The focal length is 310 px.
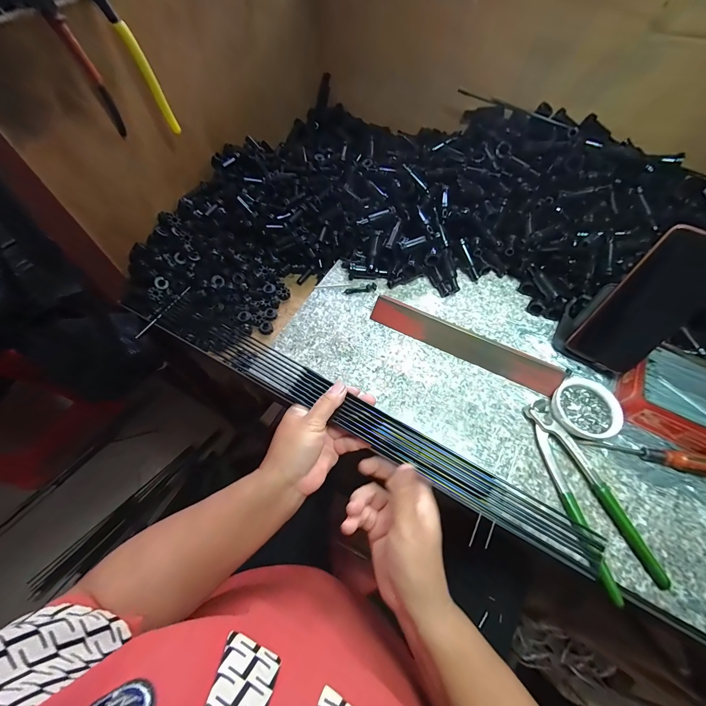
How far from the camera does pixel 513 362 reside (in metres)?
0.42

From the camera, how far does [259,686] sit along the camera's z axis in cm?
20.0

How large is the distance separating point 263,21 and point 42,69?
13.08 inches

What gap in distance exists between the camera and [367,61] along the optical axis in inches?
27.20

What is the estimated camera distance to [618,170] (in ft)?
1.56

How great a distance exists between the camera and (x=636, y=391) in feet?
1.23

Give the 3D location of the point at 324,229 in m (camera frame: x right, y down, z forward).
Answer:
(-0.047, -0.202, 0.511)

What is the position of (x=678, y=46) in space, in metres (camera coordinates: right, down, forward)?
(0.443, -0.417, 0.426)

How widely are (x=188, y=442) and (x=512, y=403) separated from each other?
1.15m

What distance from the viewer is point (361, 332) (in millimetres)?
450

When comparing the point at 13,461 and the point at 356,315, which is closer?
the point at 356,315

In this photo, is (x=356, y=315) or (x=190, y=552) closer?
(x=190, y=552)

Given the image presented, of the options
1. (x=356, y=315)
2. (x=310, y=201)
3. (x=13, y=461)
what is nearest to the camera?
(x=356, y=315)

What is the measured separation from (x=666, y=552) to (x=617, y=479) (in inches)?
2.96

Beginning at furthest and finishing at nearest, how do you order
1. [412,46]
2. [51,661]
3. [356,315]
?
[412,46], [356,315], [51,661]

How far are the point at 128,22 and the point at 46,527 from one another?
1.51 m

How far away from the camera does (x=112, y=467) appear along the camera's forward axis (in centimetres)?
113.2

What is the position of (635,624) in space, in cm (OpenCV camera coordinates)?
(55.2, 53.1, 61.2)

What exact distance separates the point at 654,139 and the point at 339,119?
0.57 metres

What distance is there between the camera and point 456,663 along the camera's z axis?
0.795 feet

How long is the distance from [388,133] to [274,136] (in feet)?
0.74

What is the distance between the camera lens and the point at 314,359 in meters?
0.43

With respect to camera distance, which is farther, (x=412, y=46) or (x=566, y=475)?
(x=412, y=46)
